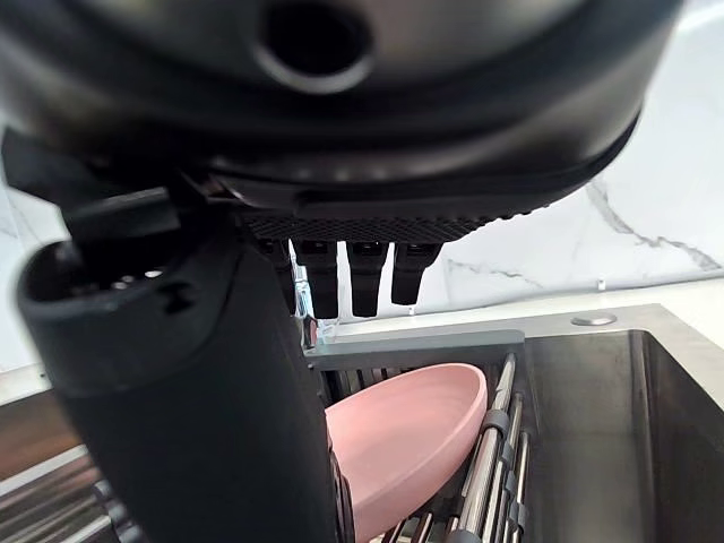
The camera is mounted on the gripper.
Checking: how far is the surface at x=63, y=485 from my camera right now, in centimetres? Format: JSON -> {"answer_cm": 21.1}
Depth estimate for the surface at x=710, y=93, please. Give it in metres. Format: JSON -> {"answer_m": 0.304}
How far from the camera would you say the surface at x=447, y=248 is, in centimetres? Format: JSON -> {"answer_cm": 46.3}
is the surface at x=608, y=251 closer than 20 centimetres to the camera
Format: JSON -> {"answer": false}
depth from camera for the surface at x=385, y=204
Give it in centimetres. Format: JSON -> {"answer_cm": 6.3}
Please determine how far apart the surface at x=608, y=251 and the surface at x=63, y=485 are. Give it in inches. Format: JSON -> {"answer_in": 20.2}
